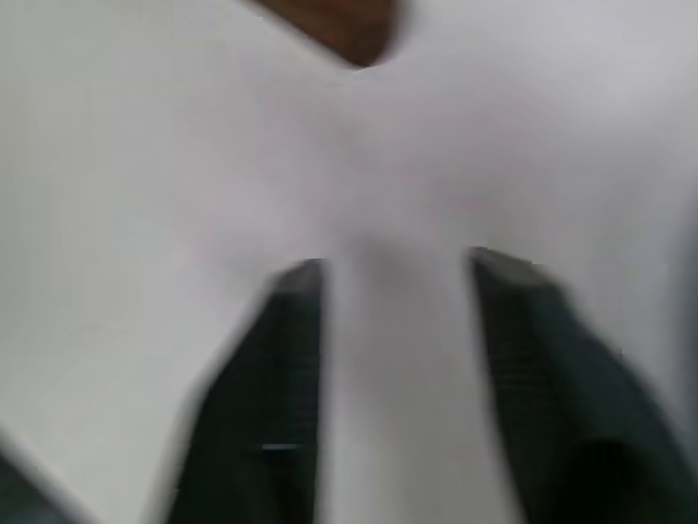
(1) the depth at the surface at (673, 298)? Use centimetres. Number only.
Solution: 14.0
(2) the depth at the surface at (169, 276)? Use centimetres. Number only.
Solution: 14.0
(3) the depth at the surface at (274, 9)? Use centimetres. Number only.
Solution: 16.2
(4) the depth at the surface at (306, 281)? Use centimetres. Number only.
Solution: 8.7
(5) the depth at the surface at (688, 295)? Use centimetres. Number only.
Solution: 14.0
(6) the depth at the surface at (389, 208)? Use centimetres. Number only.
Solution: 14.5
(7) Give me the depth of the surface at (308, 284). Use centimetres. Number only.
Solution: 8.6
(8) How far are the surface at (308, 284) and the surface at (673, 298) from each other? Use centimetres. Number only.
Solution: 10.4
